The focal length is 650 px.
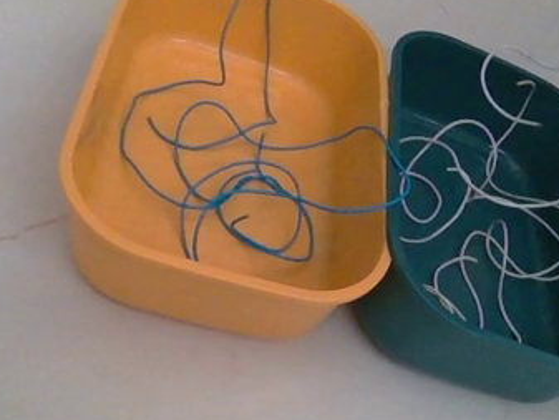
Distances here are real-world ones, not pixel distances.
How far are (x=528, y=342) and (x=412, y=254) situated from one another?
0.294 feet

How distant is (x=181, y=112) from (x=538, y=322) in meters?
0.264

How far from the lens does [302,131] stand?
17.59 inches

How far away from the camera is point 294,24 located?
453mm

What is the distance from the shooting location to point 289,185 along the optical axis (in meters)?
0.412

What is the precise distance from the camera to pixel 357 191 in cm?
37.6

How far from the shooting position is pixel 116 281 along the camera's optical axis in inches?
11.85

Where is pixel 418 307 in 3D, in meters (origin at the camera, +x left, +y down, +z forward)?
(-0.066, 0.047, 0.309)

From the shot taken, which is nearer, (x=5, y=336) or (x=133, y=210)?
(x=5, y=336)

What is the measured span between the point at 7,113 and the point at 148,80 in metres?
0.092

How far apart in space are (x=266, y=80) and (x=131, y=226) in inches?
6.55

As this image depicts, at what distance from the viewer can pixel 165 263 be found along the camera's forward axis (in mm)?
271

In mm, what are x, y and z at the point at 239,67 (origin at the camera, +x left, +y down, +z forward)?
(28, -98, 465)

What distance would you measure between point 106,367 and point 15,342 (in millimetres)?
43

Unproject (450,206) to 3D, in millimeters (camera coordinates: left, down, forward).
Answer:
(-117, -2, 455)

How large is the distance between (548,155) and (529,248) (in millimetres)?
78

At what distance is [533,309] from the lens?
1.379 ft

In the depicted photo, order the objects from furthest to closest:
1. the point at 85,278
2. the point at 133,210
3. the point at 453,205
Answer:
1. the point at 453,205
2. the point at 133,210
3. the point at 85,278

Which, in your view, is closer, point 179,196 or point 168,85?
point 179,196

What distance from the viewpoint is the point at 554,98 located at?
478 millimetres

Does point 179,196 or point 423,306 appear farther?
point 179,196

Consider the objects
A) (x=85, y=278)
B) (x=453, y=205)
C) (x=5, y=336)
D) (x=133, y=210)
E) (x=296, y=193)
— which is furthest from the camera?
(x=453, y=205)

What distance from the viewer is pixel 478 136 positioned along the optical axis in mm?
506
